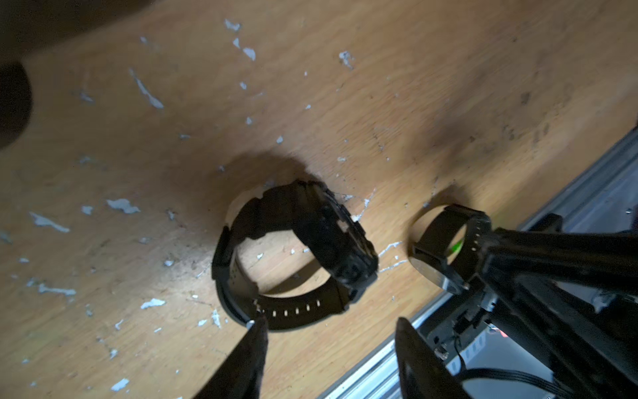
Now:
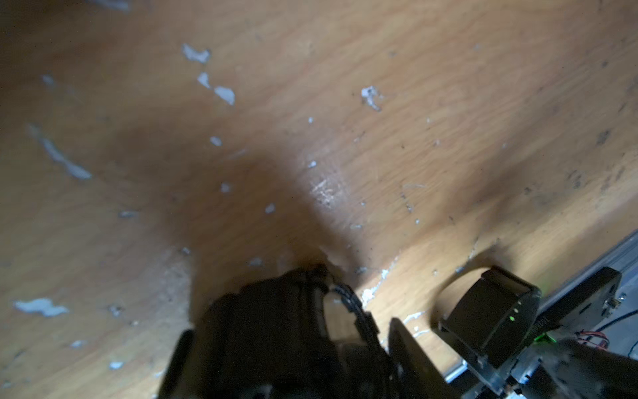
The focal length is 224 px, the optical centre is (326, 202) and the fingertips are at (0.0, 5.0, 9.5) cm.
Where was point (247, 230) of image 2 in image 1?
[264, 155]
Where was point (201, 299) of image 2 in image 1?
[231, 210]
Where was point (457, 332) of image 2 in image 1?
[429, 249]
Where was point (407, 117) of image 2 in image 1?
[373, 75]
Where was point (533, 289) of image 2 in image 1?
[482, 214]
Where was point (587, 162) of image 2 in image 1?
[516, 118]
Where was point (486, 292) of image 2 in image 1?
[448, 217]
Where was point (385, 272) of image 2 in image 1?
[367, 201]
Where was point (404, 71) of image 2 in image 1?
[368, 41]
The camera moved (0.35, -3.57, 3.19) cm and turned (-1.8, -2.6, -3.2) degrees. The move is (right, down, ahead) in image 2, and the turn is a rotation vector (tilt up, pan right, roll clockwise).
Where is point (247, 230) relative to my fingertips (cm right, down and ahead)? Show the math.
In image 1: (264, 155)
Lens distortion: small
Corrected for the turn = (264, 155) rotated by (1.8, 2.6, 3.2) degrees = (277, 145)
Parallax in y = 145 − 230 = -85 px
Pixels from centre = 145 − 202 = -57 px
Depth = (focal length × move down − pixels from centre × move ahead) ÷ parallax = (224 × (-3.57) − (-57) × 3.19) ÷ (-85) = (-799.68 − (-181.83)) ÷ (-85) = -617.85 ÷ (-85) = 7.3 cm
Right of the camera = (x − centre x) × depth ÷ focal length = (247 − 326) × 7.3 ÷ 224 = -2.6 cm
Down from the camera = (y − centre y) × depth ÷ focal length = (230 − 202) × 7.3 ÷ 224 = 0.9 cm
Offset = (right, down, depth) − fingertips = (-2.6, 0.9, 7.3) − (0.0, 5.0, 9.5) = (-2.6, -4.1, -2.2) cm
Between the fingers? no
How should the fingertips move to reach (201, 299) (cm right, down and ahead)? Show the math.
In image 1: (231, 210)
Lens distortion: small
Corrected for the turn = (231, 210) rotated by (1.8, 2.6, 3.2) degrees = (243, 198)
Parallax in y = 198 − 299 = -101 px
Pixels from centre = 198 − 202 = -4 px
Depth = (focal length × move down − pixels from centre × move ahead) ÷ parallax = (224 × (-3.57) − (-4) × 3.19) ÷ (-101) = (-799.68 − (-12.76)) ÷ (-101) = -786.92 ÷ (-101) = 7.8 cm
Right of the camera ≈ -4.4 cm
Down from the camera ≈ 3.2 cm
Offset = (right, down, depth) − fingertips = (-4.4, 3.2, 7.8) − (0.0, 5.0, 9.5) = (-4.4, -1.8, -1.7) cm
Between the fingers? no
